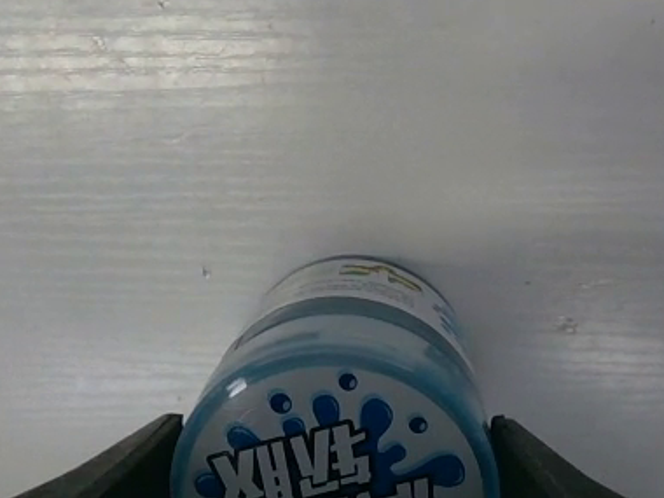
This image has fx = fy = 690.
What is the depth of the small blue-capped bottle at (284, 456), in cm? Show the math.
Real span ≈ 6.0 cm
Endpoints: (172, 480), (485, 416)
Apparent span = sqrt((485 - 172)^2 + (480 - 416)^2) = 319 px
Distance from the camera = focal length * real span / apparent span = 690 * 6.0 / 319 = 13.0 cm
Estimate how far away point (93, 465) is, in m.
0.112
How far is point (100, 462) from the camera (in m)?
0.113
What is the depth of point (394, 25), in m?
0.164
